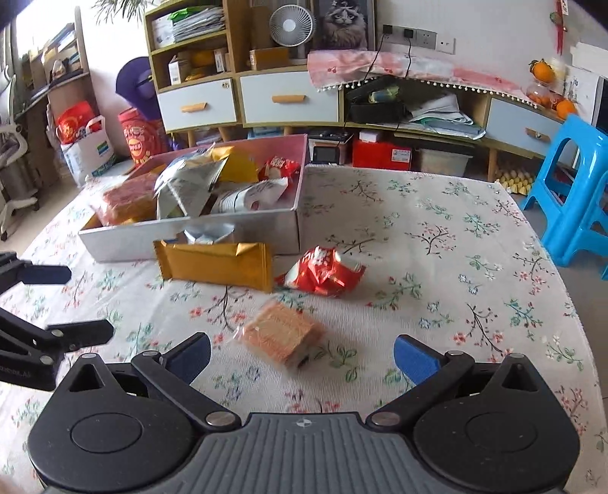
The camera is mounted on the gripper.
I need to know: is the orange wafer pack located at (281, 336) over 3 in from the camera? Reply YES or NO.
YES.
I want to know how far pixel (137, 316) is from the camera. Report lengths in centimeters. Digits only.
21.0
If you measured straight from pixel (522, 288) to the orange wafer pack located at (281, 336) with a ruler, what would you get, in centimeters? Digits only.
22.2
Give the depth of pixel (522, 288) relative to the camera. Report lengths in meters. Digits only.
0.207
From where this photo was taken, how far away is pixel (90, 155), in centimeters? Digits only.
118.0
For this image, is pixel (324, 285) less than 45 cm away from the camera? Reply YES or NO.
YES.
